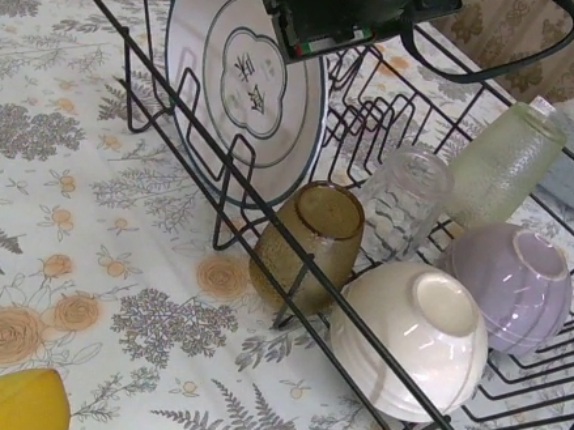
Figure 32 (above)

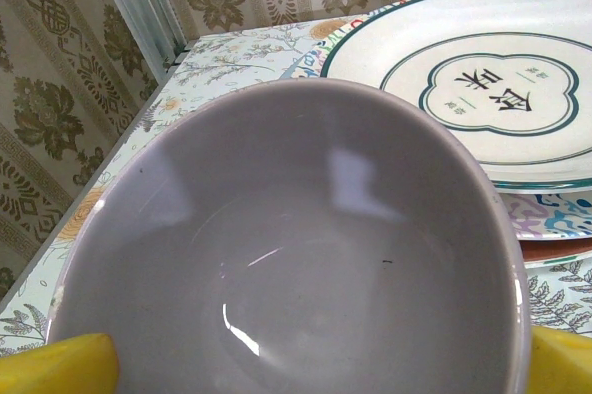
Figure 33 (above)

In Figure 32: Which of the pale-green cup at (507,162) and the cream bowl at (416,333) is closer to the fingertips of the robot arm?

cream bowl

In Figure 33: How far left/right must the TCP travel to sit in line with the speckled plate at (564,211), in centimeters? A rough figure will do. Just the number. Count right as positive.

11

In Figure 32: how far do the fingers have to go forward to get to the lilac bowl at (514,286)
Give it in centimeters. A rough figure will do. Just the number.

23

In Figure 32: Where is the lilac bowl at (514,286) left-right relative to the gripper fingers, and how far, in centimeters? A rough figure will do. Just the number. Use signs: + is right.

15

